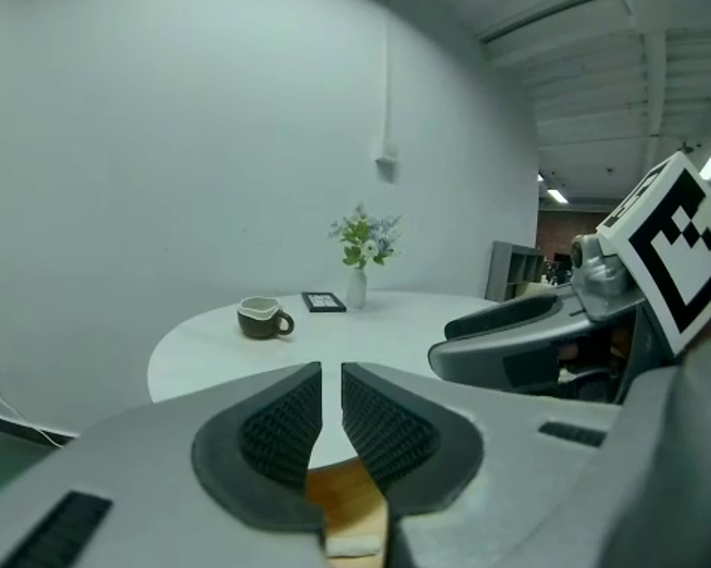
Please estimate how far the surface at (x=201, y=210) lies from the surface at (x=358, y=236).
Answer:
That's roughly 49cm.
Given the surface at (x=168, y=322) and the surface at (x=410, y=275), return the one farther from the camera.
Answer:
My answer is the surface at (x=410, y=275).
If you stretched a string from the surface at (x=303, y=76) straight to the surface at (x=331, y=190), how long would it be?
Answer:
About 45cm, straight-line.
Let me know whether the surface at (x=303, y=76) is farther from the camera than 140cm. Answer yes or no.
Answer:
no
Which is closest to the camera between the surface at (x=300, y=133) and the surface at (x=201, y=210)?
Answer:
It looks like the surface at (x=201, y=210) is nearer.
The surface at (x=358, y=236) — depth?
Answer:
62cm from the camera.
